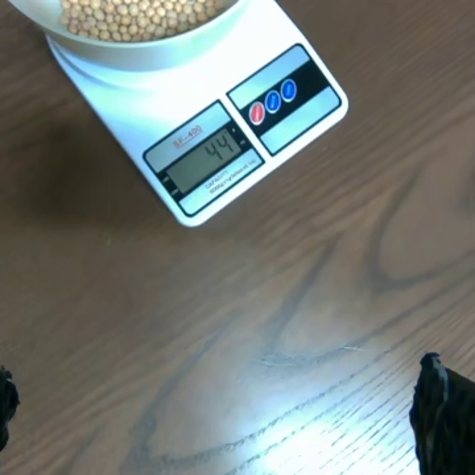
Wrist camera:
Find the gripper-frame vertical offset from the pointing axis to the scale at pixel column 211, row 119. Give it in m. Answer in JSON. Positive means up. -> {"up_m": 0.015}
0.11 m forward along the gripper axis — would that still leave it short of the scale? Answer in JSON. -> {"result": true}
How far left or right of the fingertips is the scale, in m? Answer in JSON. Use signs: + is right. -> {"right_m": -0.004}
